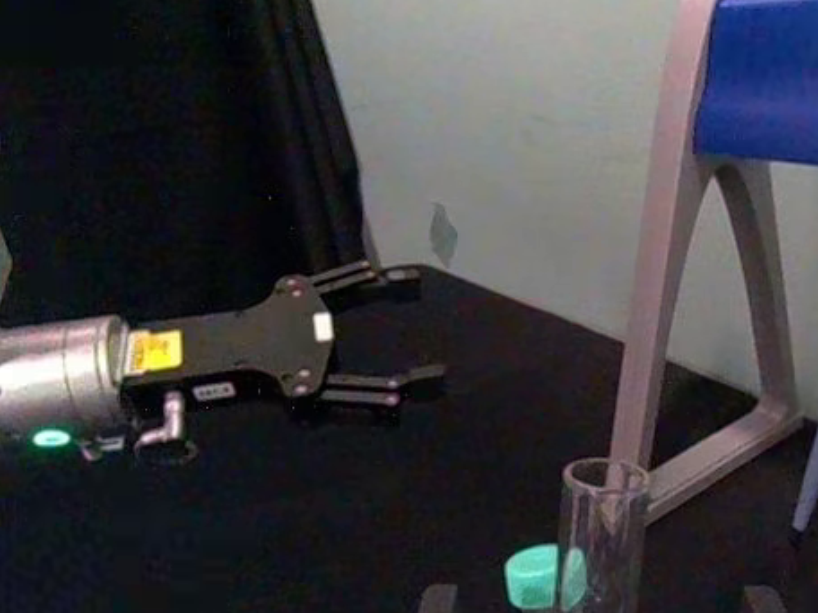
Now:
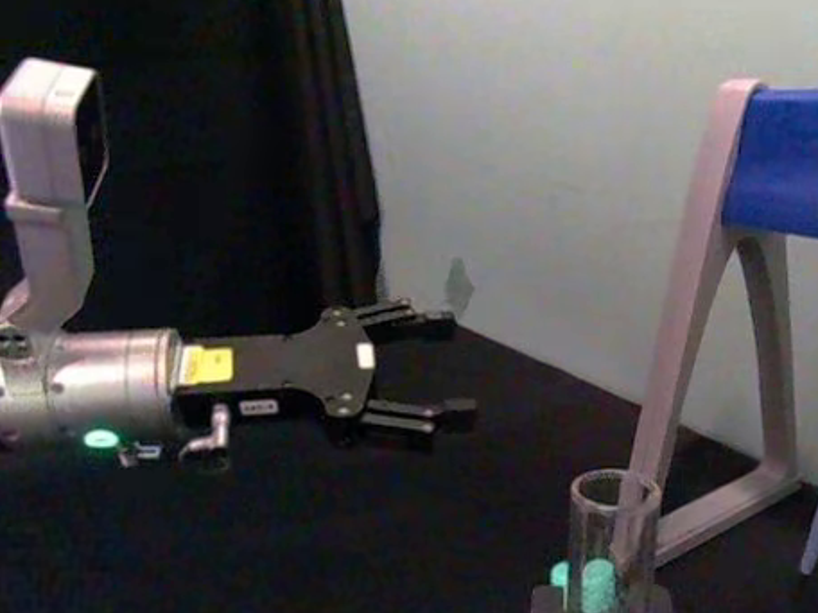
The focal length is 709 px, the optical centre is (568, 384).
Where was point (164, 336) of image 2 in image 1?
[103, 324]
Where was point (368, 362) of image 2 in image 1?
[326, 334]
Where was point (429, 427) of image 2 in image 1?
[394, 399]
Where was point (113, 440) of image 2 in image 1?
[65, 438]
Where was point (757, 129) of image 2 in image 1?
[726, 42]
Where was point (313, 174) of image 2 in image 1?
[281, 127]
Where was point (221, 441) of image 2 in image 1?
[175, 432]
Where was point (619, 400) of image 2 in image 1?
[606, 341]
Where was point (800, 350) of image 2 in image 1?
[795, 281]
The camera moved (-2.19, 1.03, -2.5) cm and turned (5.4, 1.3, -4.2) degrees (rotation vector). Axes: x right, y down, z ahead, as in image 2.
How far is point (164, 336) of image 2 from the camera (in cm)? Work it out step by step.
Same point in image 1: (103, 324)
Lens distortion: small
With the camera's turn undone = (103, 324) rotated by (-5.4, -1.3, 4.2) degrees = (86, 356)
Parallax in x = 86 - 164 = -78 px
Pixels from centre = 86 - 568 = -482 px
Depth = (focal length * move right - pixels from centre * move ahead) / parallax = (709 * (-2.19) - (-482) * (-2.5)) / (-78) = (-1552.71 - 1205) / (-78) = -2757.71 / (-78) = 35.4 cm
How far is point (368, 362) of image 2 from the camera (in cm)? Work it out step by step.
Same point in image 1: (326, 334)
Lens distortion: small
With the camera's turn undone = (326, 334) rotated by (-5.4, -1.3, 4.2) degrees = (311, 382)
Parallax in x = 311 - 368 = -57 px
Pixels from centre = 311 - 568 = -257 px
Depth = (focal length * move right - pixels from centre * move ahead) / parallax = (709 * (-2.19) - (-257) * (-2.5)) / (-57) = (-1552.71 - 642.5) / (-57) = -2195.21 / (-57) = 38.5 cm
